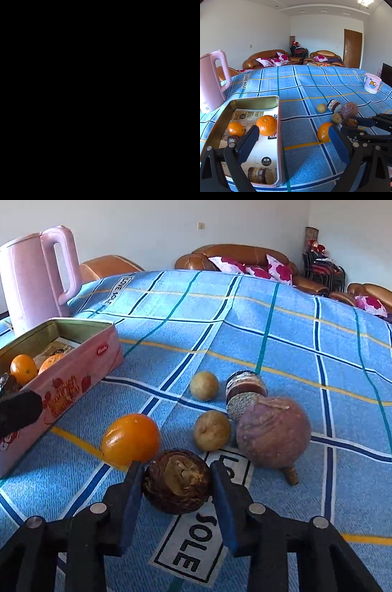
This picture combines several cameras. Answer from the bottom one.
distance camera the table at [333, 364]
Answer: about 9.7 in
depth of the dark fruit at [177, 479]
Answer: about 4.0 in
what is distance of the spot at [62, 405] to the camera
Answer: about 6.9 in
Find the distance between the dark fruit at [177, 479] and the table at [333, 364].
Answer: about 10.0 in
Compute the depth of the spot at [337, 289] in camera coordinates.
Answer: about 112.1 in
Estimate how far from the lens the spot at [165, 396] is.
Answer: about 7.7 in
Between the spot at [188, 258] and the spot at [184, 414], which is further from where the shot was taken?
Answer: the spot at [188, 258]
